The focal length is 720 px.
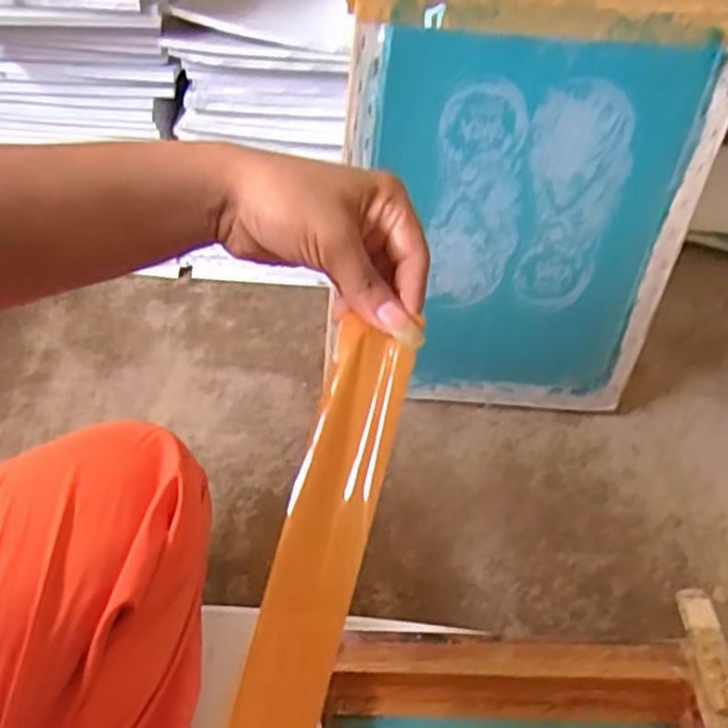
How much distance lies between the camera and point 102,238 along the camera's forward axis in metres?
0.384

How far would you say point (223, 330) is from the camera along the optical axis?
94.0 centimetres

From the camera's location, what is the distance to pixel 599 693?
614 millimetres

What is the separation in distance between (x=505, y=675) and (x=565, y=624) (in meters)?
0.172

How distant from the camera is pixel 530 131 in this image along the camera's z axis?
727 mm

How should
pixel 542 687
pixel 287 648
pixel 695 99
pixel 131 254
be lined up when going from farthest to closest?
1. pixel 695 99
2. pixel 542 687
3. pixel 131 254
4. pixel 287 648

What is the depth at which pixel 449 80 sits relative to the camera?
0.695 meters

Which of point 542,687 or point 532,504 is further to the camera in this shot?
point 532,504

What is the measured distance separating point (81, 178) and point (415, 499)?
1.799ft

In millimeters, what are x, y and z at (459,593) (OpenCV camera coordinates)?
(98, 237, 744)

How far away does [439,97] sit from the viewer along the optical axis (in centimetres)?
70.6

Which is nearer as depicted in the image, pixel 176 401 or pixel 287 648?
pixel 287 648

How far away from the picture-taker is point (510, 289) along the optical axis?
82.2 cm

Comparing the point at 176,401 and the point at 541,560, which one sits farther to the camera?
the point at 176,401

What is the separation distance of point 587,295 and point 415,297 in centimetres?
48.2

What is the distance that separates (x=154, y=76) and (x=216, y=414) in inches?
15.63

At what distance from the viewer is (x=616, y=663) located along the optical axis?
59.8 cm

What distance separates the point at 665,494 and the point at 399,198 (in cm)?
60.1

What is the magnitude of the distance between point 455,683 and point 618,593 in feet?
0.824

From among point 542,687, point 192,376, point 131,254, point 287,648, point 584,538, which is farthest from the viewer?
point 192,376

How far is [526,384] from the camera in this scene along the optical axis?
89.4 centimetres

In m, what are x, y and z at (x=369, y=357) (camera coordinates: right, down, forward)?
(0.003, -0.003, 0.385)

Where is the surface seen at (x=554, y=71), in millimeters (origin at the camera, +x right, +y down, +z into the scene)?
(173, -267, 693)
